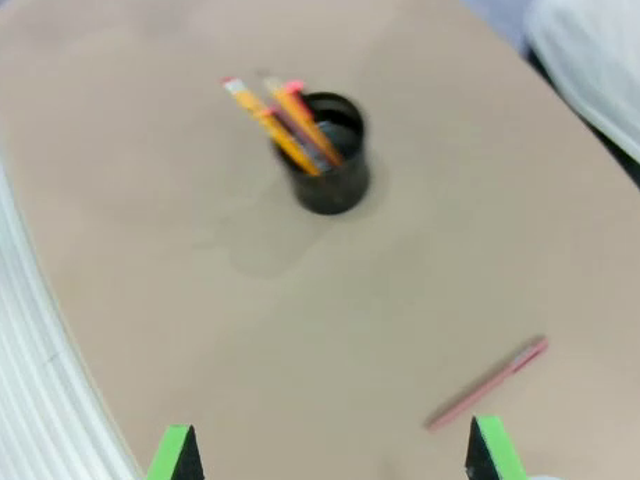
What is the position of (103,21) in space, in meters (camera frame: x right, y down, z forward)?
(-0.315, -0.327, 0.652)

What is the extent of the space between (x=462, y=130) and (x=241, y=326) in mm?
308

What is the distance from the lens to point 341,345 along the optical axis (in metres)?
0.470

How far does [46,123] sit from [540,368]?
667 mm

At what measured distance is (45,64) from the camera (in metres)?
0.645

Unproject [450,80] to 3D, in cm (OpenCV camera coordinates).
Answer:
(14.5, -18.2, 54.1)

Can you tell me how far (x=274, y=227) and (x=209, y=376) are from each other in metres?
0.164

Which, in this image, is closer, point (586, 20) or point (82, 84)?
point (586, 20)

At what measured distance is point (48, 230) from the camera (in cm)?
55.7

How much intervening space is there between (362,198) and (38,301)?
51.2 cm

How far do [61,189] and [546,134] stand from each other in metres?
0.569

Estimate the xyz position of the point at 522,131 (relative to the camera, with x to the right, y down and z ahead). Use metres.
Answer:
(0.217, -0.121, 0.511)

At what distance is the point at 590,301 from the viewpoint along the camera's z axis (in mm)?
448

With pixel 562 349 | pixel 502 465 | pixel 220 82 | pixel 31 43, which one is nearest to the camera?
pixel 502 465

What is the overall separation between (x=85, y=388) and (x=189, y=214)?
310mm

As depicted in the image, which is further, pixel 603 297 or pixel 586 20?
pixel 586 20

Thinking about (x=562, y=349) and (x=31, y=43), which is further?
(x=31, y=43)

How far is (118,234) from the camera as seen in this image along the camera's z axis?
53.9cm

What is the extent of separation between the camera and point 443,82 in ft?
1.774

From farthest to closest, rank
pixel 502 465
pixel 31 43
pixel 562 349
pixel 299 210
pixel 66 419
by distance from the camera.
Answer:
pixel 31 43
pixel 66 419
pixel 299 210
pixel 562 349
pixel 502 465

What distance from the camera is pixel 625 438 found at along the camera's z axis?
0.402m

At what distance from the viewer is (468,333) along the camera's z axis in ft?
1.499

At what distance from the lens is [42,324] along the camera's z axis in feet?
2.182
